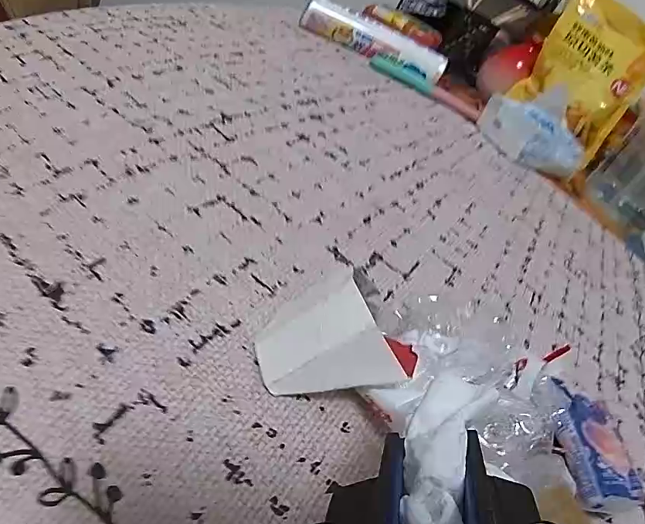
> How much more depth does the surface at (429,153) have than the surface at (619,491) in cm?
25.8 centimeters
> How much more depth does the surface at (200,64) have than the surface at (401,227) in cm?
7.0 centimeters
> How much more depth does the surface at (477,304) have than the surface at (29,319) in cm?
12.0 centimeters
> How far from the surface at (29,319) is the surface at (401,227) in cm?
22.3 centimeters
> Is the surface at (45,150) in excess of 9 centimeters from the lens? Answer yes or no.
yes
